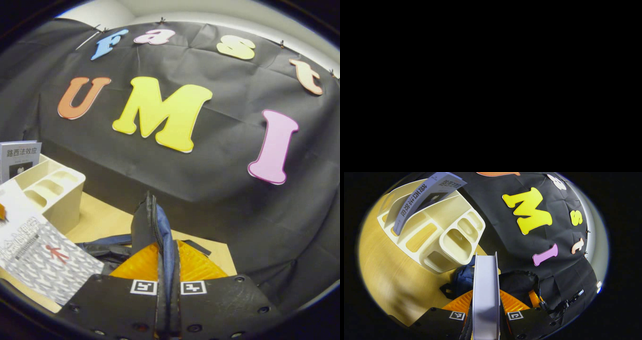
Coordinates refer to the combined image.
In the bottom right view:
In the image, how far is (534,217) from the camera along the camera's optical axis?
0.481 meters

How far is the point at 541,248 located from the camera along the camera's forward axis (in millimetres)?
639

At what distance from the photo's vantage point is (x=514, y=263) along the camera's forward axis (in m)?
0.764

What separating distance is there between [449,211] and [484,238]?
0.362 m

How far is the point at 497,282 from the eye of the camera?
119 millimetres

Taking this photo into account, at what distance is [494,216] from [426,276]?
50.1 centimetres

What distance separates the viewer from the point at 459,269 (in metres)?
0.313

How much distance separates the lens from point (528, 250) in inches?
25.93

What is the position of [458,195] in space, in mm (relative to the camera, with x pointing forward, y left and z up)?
(210, 123, 255)

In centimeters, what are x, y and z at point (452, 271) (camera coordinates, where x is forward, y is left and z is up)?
(30.3, 16.1, -6.9)

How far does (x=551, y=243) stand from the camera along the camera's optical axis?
0.606m

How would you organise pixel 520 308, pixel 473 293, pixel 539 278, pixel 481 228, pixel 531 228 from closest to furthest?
pixel 520 308, pixel 473 293, pixel 481 228, pixel 531 228, pixel 539 278

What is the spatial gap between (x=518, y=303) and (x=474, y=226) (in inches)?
10.60

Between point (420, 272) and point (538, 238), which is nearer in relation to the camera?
point (420, 272)

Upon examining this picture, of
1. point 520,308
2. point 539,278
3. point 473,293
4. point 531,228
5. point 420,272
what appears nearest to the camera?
point 520,308

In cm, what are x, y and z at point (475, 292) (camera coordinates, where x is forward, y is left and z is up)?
(10.7, 2.4, -6.0)

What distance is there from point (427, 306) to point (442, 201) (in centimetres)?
41.6

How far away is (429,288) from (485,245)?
0.521 metres

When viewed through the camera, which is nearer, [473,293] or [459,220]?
[473,293]

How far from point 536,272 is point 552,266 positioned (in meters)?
0.216

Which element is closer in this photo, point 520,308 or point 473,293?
point 520,308

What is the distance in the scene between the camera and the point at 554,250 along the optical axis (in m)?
0.627

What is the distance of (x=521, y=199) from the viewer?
1.307 feet
